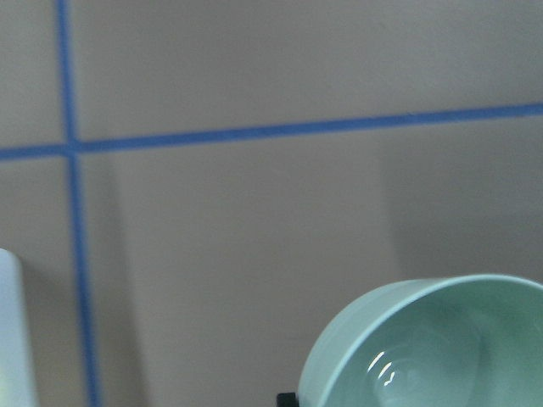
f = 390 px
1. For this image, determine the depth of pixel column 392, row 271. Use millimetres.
295
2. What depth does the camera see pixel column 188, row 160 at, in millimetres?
295
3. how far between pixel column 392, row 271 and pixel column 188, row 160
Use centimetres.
17.3
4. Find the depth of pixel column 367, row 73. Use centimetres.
31.2
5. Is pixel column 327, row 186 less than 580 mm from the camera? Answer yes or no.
Yes.
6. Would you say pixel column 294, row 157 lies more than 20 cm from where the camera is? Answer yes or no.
Yes.
